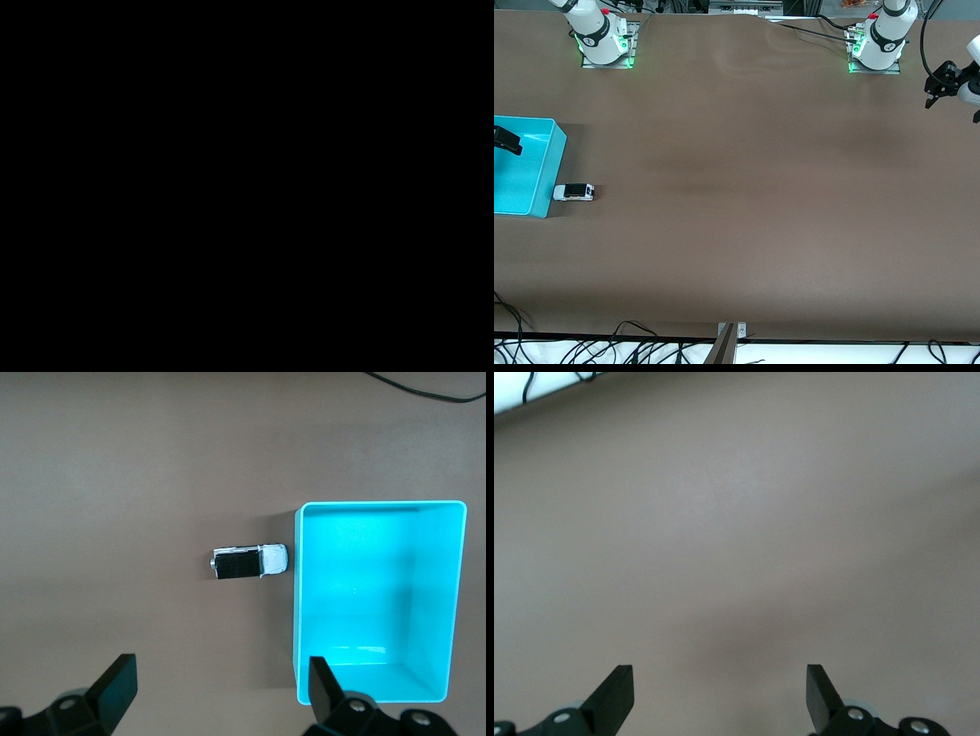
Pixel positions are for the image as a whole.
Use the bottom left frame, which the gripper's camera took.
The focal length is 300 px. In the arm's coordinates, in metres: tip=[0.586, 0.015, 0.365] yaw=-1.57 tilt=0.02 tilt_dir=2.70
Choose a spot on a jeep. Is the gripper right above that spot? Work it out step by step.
Jeep: at (248, 563)
Where the gripper would land: (238, 564)
Error right in the image ~ 0.017 m
Error up in the image ~ 0.001 m
Image right, in the arm's axes = (cos(yaw), sin(yaw)) = (cos(-1.57), sin(-1.57)) = (0.001, -1.000)
Image up, in the arm's axes = (-sin(yaw), cos(yaw)) = (1.000, 0.001)
Move = error right * image right + error up * image up = 0.017 * (0.001, -1.000) + 0.001 * (1.000, 0.001) = (0.001, -0.017) m
New position = tip + move = (0.586, 0.015) + (0.001, -0.017) = (0.587, -0.002) m
Length of the move = sqrt(0.001**2 + (-0.017)**2) = 0.017 m
Lined up (within 0.02 m)? 0.017 < 0.02, so yes
